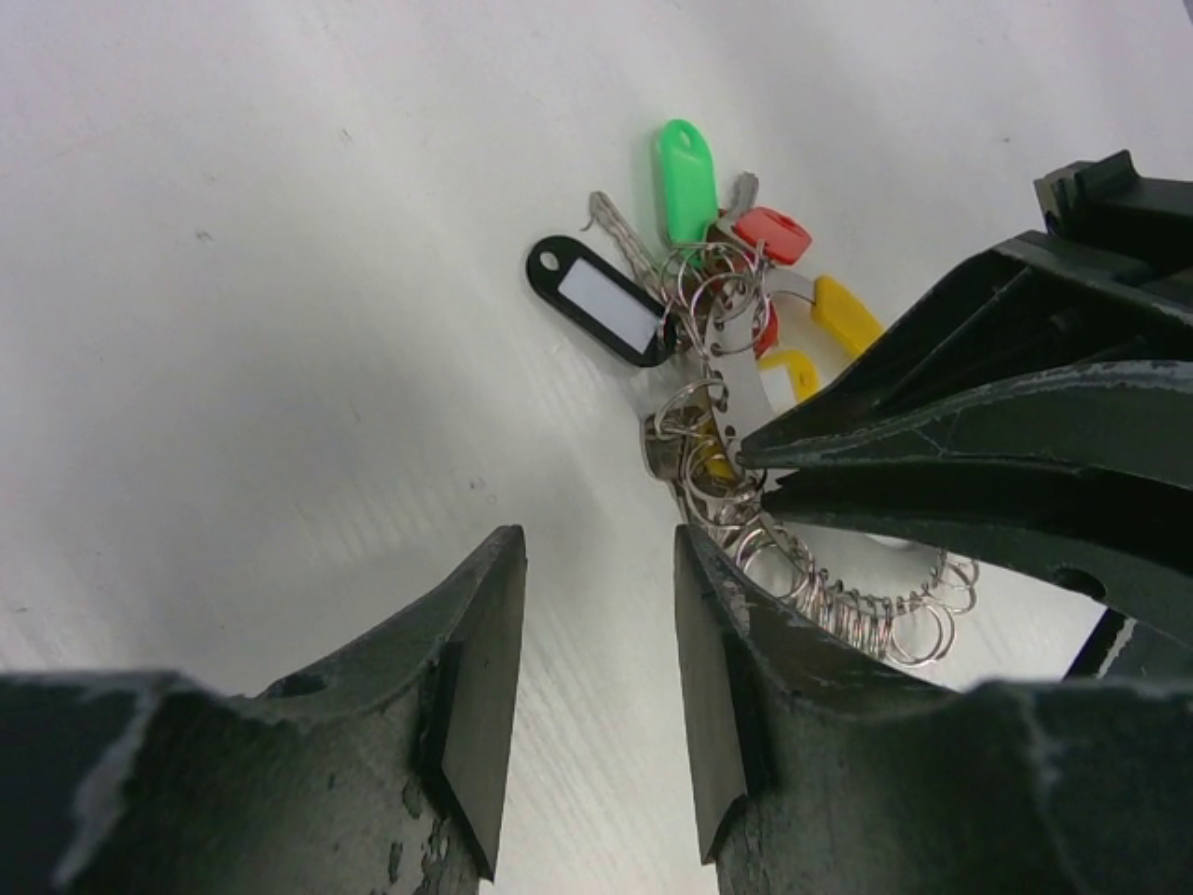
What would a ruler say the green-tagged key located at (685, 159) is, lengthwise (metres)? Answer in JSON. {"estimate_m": 0.038}
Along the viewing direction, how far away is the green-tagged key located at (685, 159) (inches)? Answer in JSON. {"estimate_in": 8.6}
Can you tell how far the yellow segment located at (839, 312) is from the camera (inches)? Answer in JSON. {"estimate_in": 9.3}
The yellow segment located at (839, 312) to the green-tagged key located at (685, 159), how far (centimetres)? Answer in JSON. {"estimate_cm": 7.0}
